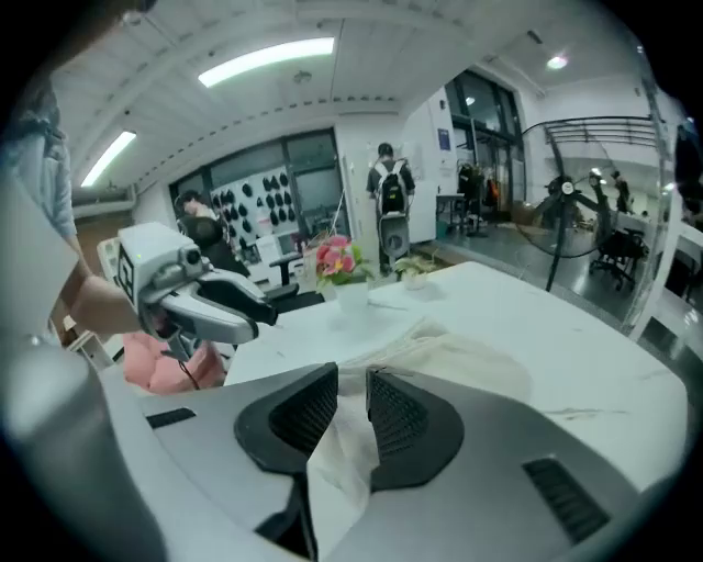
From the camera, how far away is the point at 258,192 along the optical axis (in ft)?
8.628

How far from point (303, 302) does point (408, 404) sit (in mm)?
909

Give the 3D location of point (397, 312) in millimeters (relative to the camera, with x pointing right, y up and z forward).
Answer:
(91, -57, 329)

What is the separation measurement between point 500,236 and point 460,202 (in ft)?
3.462

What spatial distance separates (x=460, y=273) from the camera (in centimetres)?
43.1

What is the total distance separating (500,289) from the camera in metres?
0.325

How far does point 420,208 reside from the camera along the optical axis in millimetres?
2504

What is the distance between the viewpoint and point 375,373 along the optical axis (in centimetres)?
9.1

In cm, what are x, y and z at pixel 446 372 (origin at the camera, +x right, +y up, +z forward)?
(12.4, -11.7, 18.8)

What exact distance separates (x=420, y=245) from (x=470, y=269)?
100.99 inches

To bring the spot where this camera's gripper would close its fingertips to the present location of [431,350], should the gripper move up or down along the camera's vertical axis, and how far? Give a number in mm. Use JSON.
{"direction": "down", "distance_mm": 46}

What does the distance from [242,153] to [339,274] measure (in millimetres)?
3734

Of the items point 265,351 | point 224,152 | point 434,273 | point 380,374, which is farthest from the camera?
point 224,152

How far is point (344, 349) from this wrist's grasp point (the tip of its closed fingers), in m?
0.165

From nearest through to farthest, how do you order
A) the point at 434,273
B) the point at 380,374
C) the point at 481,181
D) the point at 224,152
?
the point at 380,374
the point at 434,273
the point at 224,152
the point at 481,181

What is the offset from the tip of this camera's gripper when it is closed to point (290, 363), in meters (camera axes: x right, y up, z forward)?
(-0.094, -0.077, 0.141)

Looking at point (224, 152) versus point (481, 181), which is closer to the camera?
point (224, 152)

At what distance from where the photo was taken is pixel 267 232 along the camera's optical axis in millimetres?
2456

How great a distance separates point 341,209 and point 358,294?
3.013 metres

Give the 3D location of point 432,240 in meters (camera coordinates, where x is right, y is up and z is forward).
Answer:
(1.437, 0.785, 2.775)

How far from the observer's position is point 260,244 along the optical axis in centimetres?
242.0

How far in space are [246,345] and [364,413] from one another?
0.889 feet

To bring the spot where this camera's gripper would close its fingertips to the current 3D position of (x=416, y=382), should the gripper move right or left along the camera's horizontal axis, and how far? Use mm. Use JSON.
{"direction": "right", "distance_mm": 40}

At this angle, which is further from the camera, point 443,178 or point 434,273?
point 443,178

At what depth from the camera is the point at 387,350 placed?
24.3cm

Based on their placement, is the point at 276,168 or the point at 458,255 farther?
the point at 276,168

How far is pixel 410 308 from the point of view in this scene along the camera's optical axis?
1.084ft
